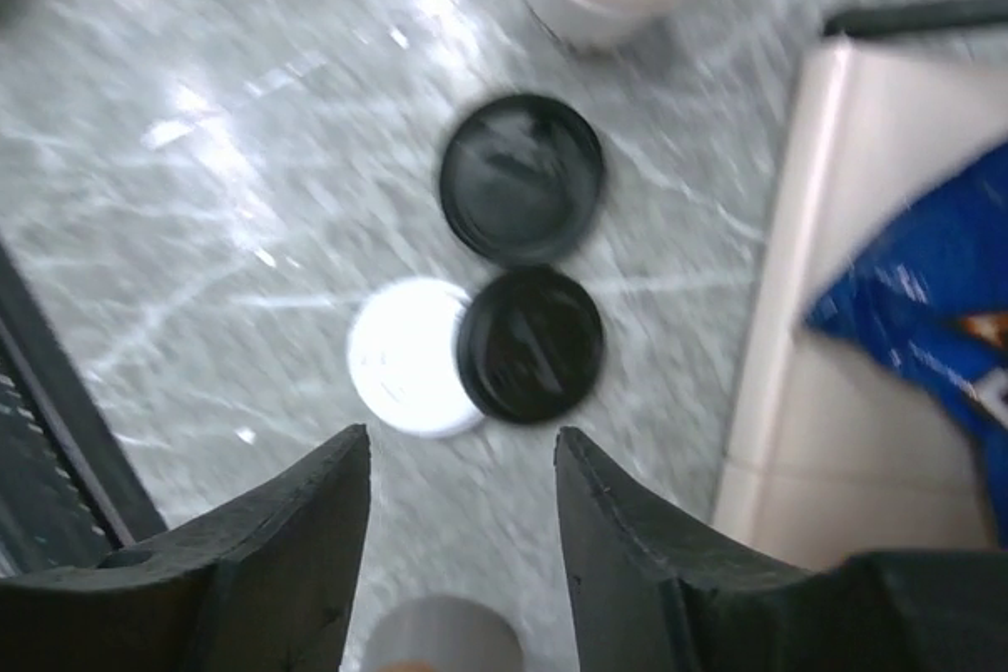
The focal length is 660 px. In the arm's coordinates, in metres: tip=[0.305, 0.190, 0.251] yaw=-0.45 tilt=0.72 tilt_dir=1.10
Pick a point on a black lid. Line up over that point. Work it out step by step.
Black lid: at (524, 173)
Going straight down, the gripper lands at: (473, 336)
Gap right in the picture: about 0.029 m
Gap up in the picture: about 0.087 m
Picture right, in the arm's axes = (cos(yaw), sin(yaw)) = (cos(-0.45), sin(-0.45)) = (0.900, -0.435)
Picture up, in the arm's axes = (-sin(yaw), cos(yaw)) = (0.435, 0.900)
Move = gap right * picture right + gap up * picture up = 0.029 * (0.900, -0.435) + 0.087 * (0.435, 0.900) = (0.064, 0.066) m
Target = tip + move = (0.305, 0.190) + (0.064, 0.066) = (0.369, 0.256) m
Length of the move = sqrt(0.064^2 + 0.066^2) = 0.092 m
Already lined up (within 0.02 m)? 0.092 >= 0.02, so no
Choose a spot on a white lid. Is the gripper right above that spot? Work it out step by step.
White lid: at (400, 343)
Going straight down, the gripper lands at: (473, 336)
Gap right in the picture: about -0.040 m
Gap up in the picture: about -0.006 m
Picture right, in the arm's axes = (cos(yaw), sin(yaw)) = (cos(-0.45), sin(-0.45)) = (0.900, -0.435)
Picture up, in the arm's axes = (-sin(yaw), cos(yaw)) = (0.435, 0.900)
Move = gap right * picture right + gap up * picture up = -0.040 * (0.900, -0.435) + (-0.006) * (0.435, 0.900) = (-0.039, 0.012) m
Target = tip + move = (0.305, 0.190) + (-0.039, 0.012) = (0.266, 0.202) m
Length of the move = sqrt((-0.039)^2 + 0.012^2) = 0.041 m
Lined up (within 0.02 m)? 0.041 >= 0.02, so no
